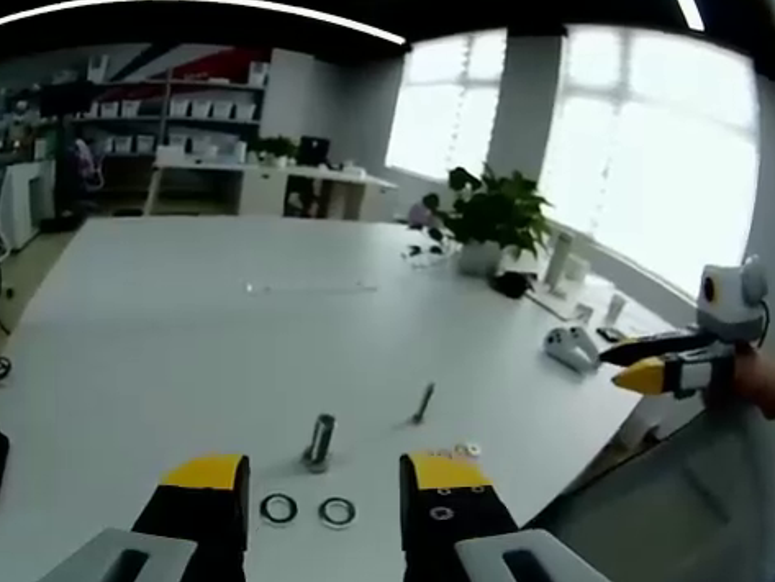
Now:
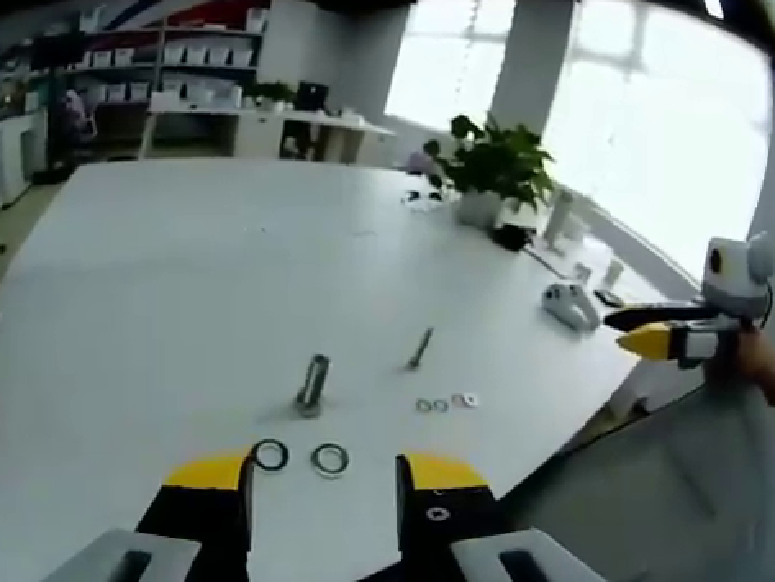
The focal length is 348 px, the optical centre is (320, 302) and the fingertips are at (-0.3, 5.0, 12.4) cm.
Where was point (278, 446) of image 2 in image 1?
[286, 500]
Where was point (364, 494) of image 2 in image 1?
[370, 542]
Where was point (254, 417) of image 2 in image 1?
[263, 471]
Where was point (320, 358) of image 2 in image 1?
[326, 417]
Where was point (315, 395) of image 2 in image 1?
[322, 452]
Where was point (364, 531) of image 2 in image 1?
[370, 577]
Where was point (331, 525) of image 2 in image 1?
[338, 572]
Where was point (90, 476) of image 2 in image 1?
[102, 521]
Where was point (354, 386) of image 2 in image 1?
[360, 441]
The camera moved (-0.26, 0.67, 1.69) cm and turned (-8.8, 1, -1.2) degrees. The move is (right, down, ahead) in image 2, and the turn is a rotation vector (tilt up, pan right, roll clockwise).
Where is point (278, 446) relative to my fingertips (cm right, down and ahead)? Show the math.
Match in image 1: (286, 500)
Lens distortion: too large to triangulate
Depth by eye ≈ 30.2 cm
Right of the camera ≈ -3.9 cm
Down from the camera ≈ 13.4 cm
From the fingertips = (right, down, depth) − fingertips = (-3.9, 13.4, 30.2) − (-0.3, 5.0, 12.4) = (-3.6, 8.4, 17.8) cm
Would the fingertips close on that exact spot? no
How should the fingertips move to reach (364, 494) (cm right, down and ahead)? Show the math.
Match in image 1: (370, 542)
Lens distortion: too large to triangulate
Depth by eye ≈ 27.5 cm
Right of the camera ≈ 4.0 cm
Down from the camera ≈ 17.2 cm
From the fingertips = (right, down, depth) − fingertips = (4.0, 17.2, 27.5) − (-0.3, 5.0, 12.4) = (4.3, 12.2, 15.1) cm
Would the fingertips close on that exact spot? no
